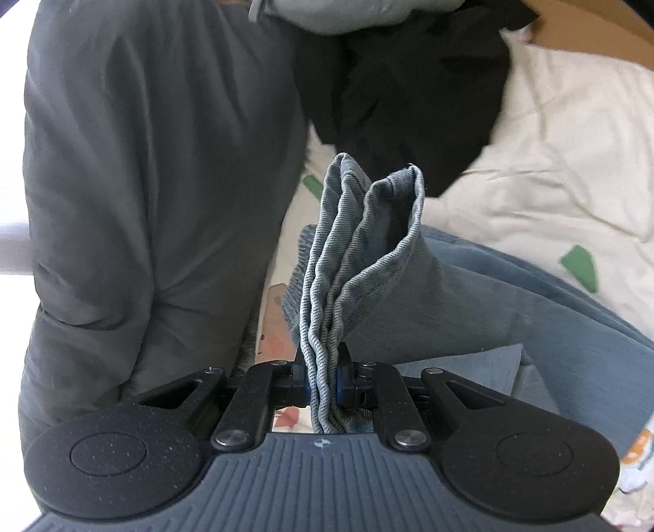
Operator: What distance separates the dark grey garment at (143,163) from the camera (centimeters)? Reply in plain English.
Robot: The dark grey garment at (143,163) lies at roughly 31.1 centimetres from the camera.
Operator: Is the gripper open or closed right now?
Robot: Closed on the blue fabric
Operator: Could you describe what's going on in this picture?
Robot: A black and grey gripper is pinching a blue denim-like piece of fabric, which bunches up into folds with a visible seam. Around it lie a large dark grey padded item on the left, a black cloth near the top and a white sheet with green and orange printed patches.
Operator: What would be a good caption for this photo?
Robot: A robotic gripper pinches folded blue fabric above a patterned white sheet.
